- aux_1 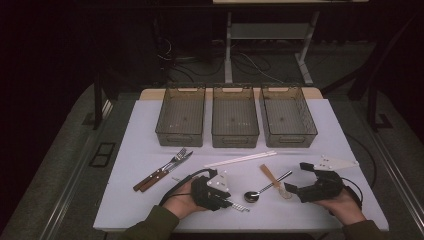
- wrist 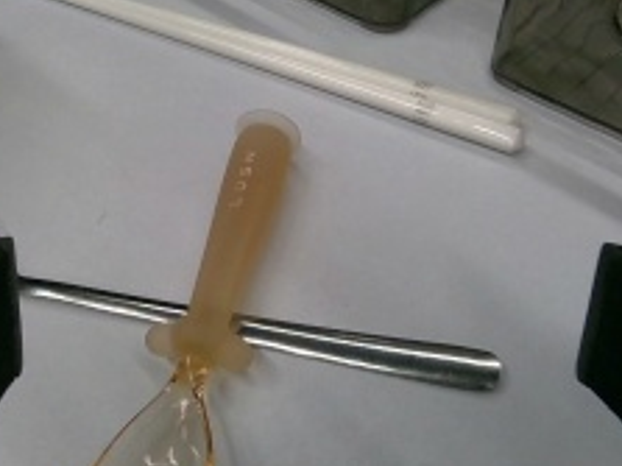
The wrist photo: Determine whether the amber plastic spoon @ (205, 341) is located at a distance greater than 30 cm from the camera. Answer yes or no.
no
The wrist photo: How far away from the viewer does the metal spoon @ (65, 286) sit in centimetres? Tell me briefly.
I'd estimate 16.7 cm.
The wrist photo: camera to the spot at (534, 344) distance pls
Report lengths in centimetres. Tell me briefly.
I'd estimate 15.6 cm.
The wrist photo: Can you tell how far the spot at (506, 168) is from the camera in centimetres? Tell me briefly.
It's about 19.2 cm away.
